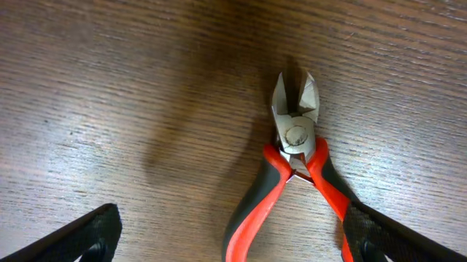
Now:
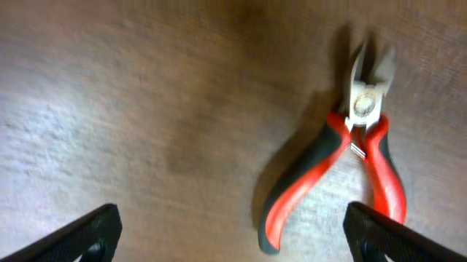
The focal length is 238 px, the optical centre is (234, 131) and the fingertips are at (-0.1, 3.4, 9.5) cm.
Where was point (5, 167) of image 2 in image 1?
out of view
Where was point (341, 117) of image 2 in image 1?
[274, 151]
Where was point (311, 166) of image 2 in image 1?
[259, 199]
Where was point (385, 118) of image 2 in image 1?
[322, 142]
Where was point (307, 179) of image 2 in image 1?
[260, 210]
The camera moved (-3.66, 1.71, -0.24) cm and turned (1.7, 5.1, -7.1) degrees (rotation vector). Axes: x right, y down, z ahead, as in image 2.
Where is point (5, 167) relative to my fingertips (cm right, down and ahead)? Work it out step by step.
Same point in image 1: out of view, so can't triangulate
Depth by eye ~ 11.4 cm
Right of the camera ~ -11.1 cm
Down from the camera ~ 1.8 cm
From the fingertips = (right, down, depth) - fingertips = (-11.1, 1.8, 11.4) - (-0.1, 3.4, 9.5) = (-11.0, -1.6, 1.9) cm
Would closing now pinch that exact spot? no
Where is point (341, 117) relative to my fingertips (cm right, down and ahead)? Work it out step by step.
Same point in image 1: (274, 151)
Lens distortion: small
Without the rotation = (274, 151) rotated by (-1.7, -5.1, 7.1) degrees = (249, 161)
Shift in x = 249 - 341 = -92 px
Pixels from centre = 249 - 234 = 15 px
Depth = (focal length * move right - pixels from centre * move ahead) / shift = (238 * (-3.66) - 15 * (-0.24)) / (-92) = (-871.08 - (-3.6)) / (-92) = -867.48 / (-92) = 9.4 cm
Right of the camera = (x - centre x) * depth / focal length = (341 - 234) * 9.4 / 238 = 4.2 cm
Down from the camera = (y - centre y) * depth / focal length = (117 - 131) * 9.4 / 238 = -0.6 cm
From the fingertips = (right, down, depth) - fingertips = (4.2, -0.6, 9.4) - (-0.1, 3.4, 9.5) = (4.3, -4.0, -0.1) cm
Would closing now pinch that exact spot? no
